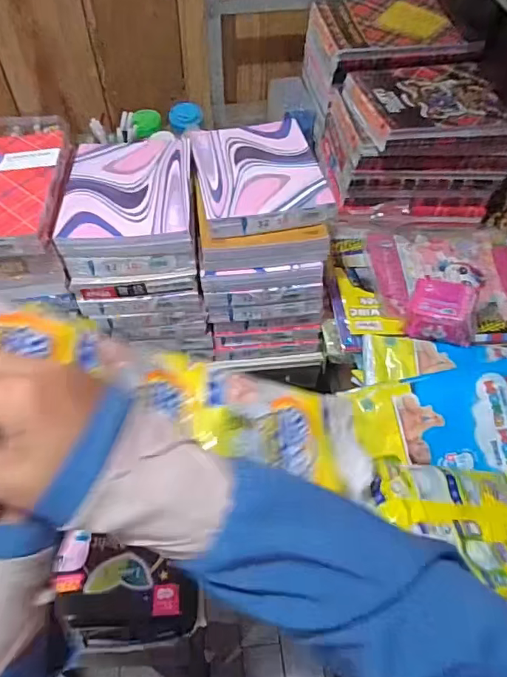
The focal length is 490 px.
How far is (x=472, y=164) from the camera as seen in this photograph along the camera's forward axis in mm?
763

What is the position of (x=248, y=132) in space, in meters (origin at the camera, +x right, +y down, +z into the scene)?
(-0.008, -0.300, 0.703)

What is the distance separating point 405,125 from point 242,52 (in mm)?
513

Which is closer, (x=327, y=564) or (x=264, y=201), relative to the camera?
(x=327, y=564)

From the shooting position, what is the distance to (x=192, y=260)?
60.6cm

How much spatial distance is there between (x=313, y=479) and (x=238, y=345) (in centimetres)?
35.3

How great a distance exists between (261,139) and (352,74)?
21.6cm

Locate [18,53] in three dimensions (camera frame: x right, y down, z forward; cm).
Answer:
(-48.8, -59.2, 96.7)

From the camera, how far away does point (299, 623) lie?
0.799 ft

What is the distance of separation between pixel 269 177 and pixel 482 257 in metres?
0.373

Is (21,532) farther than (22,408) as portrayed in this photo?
Yes

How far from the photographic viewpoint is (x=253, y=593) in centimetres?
24.4

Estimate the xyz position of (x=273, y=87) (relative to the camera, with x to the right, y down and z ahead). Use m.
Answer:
(0.041, -0.519, 0.998)

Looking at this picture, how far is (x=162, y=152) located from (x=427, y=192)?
0.422m

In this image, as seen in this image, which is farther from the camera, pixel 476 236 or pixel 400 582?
pixel 476 236

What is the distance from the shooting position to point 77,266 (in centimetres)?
59.1

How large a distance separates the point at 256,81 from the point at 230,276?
65.6cm

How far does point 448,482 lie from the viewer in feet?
1.679

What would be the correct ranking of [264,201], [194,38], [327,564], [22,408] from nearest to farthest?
[22,408]
[327,564]
[264,201]
[194,38]

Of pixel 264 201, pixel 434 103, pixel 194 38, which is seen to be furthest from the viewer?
pixel 194 38

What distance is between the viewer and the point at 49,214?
1.841 ft

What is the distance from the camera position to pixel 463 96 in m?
0.769

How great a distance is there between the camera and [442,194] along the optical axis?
2.613 feet
